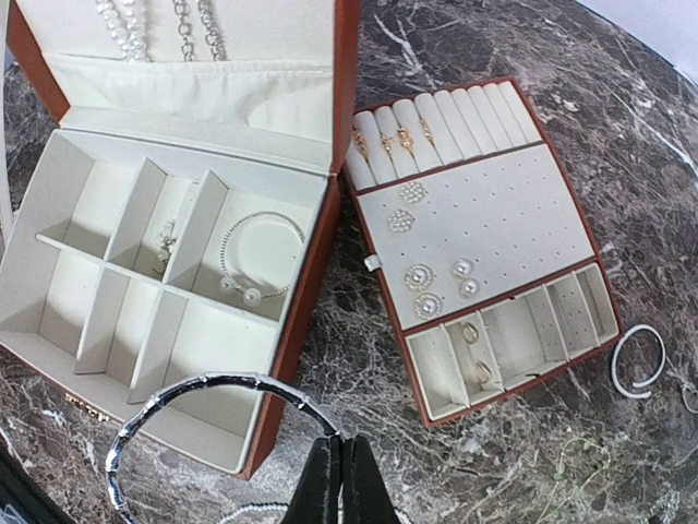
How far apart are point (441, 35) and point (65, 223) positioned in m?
0.364

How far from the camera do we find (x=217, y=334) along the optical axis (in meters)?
0.237

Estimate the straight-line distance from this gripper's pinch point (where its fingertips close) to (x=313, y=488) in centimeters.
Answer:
2.7

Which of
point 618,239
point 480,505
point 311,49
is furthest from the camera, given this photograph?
point 618,239

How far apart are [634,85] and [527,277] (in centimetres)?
26.7

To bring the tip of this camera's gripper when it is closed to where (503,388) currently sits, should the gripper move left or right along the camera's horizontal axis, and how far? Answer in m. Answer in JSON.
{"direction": "right", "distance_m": 0.101}

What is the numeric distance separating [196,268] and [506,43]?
1.074 feet

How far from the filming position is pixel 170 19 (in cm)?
14.4

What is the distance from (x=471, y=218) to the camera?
226 mm

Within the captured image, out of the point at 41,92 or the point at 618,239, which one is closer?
the point at 41,92

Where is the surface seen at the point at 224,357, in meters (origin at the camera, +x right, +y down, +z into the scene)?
(-0.076, 0.062, 0.234)

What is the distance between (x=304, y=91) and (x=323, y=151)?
0.124 ft

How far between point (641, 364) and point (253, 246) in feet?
1.024

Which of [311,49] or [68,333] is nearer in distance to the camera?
[311,49]

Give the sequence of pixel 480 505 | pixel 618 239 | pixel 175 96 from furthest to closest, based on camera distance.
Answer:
pixel 618 239, pixel 480 505, pixel 175 96

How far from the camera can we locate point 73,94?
8.25 inches

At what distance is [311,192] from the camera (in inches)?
8.56

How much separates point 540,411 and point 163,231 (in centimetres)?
29.9

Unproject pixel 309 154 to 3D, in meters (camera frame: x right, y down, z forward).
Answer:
(-0.016, -0.059, 0.200)

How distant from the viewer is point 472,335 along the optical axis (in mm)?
216

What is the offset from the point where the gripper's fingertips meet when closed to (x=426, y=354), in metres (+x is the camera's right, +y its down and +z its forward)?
(0.052, 0.003, 0.121)

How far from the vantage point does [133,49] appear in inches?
6.35

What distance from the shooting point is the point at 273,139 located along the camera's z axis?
20.2 centimetres

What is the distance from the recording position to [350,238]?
0.252m

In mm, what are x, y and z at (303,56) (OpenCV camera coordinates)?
(-16, -95, 154)

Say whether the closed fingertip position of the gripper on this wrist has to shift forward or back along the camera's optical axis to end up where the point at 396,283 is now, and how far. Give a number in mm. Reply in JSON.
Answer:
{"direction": "forward", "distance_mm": 127}

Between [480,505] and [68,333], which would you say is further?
[68,333]
